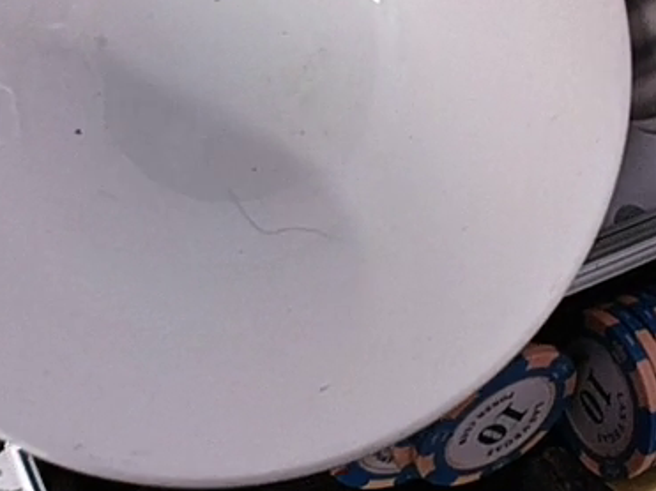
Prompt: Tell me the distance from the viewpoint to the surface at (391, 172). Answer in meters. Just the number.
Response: 0.110

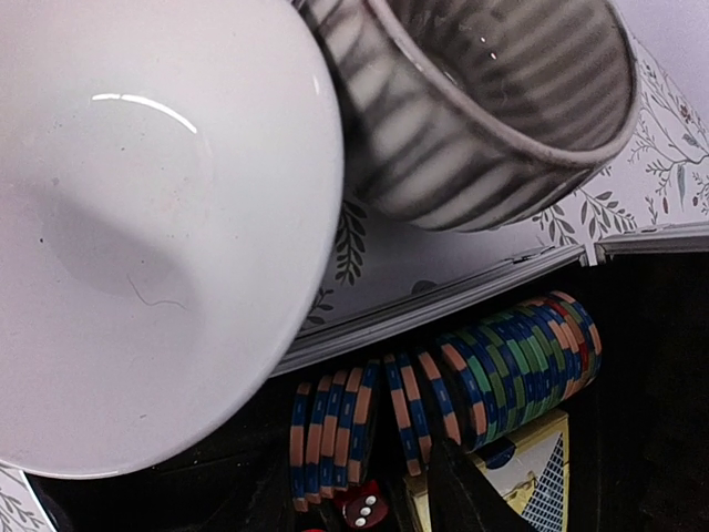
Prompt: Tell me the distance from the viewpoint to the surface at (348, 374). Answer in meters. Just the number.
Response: 0.102

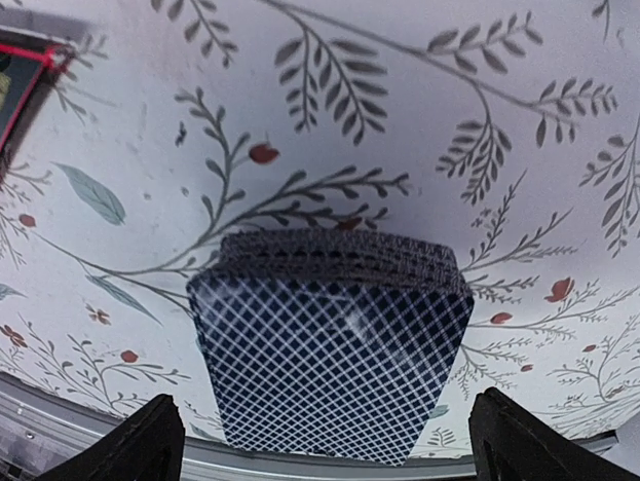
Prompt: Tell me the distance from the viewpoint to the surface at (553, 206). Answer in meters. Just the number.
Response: 0.085

